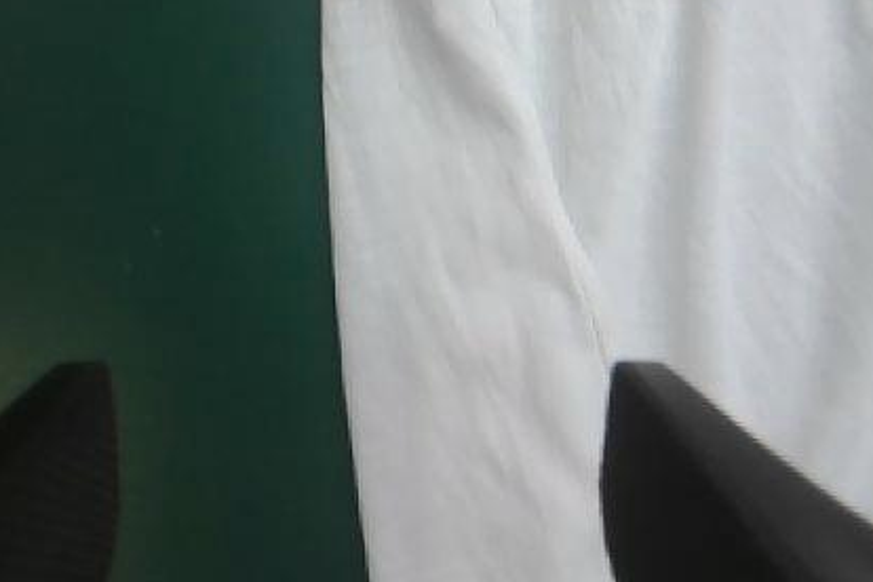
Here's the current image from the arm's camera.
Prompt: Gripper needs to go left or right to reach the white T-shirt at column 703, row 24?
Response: Confirmed: right.

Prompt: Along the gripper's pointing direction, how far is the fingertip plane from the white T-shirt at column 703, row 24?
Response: That'd be 20.8 cm.

